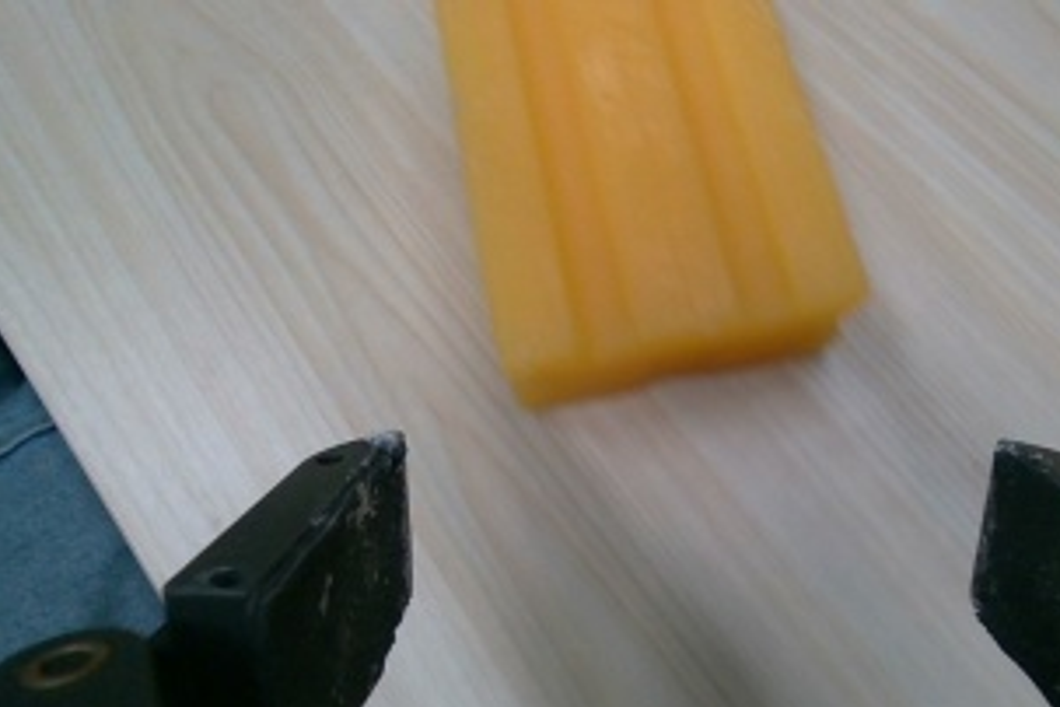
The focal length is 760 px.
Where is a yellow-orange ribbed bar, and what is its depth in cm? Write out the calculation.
Location: (673, 264)
Endpoints: (473, 206), (816, 138)
Size in pixels = √((816 − 473)² + (206 − 138)²) = 350 px
Physical size ≈ 7.2 cm
Depth = focal length × physical size ÷ size in pixels = 760 × 7.2 ÷ 350 = 15.6 cm
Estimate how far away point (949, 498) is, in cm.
16.5
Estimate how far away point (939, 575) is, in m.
0.160
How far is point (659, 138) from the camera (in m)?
0.156
